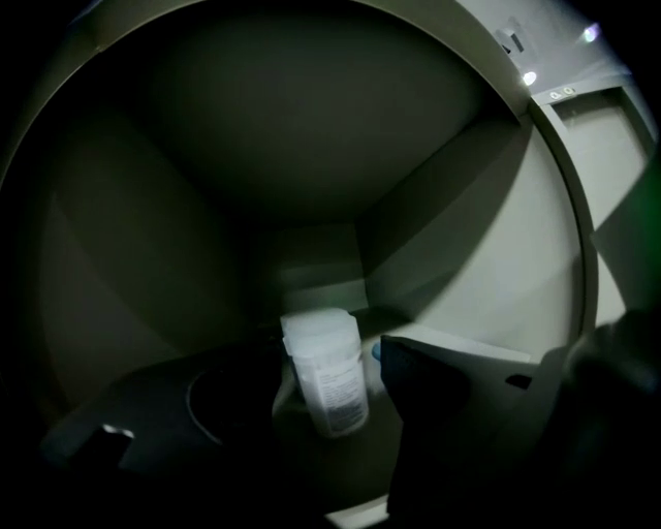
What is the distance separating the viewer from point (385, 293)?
31.3cm

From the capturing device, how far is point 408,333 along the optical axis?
211 millimetres

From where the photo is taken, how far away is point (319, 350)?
0.068 metres

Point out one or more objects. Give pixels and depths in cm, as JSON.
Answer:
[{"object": "small white plastic jar", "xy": [328, 387], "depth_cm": 6.7}]

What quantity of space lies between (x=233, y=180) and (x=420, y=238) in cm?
25.1

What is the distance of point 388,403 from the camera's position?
0.328 feet

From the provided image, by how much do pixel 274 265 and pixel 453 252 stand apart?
0.348 metres

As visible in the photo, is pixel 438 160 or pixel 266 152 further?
pixel 438 160

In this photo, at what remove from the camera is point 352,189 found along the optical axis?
0.752 ft

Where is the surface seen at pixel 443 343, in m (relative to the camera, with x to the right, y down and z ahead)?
(0.139, 0.101, 0.158)

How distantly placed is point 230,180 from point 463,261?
10.81 inches

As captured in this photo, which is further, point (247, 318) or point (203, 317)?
point (247, 318)

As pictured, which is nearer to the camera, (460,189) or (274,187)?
(460,189)

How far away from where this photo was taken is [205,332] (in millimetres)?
137

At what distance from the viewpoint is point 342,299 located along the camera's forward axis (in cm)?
39.1

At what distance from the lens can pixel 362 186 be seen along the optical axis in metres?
0.222

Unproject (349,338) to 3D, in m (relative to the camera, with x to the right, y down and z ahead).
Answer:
(0.009, 0.040, 0.077)

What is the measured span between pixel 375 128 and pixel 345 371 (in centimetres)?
17.8
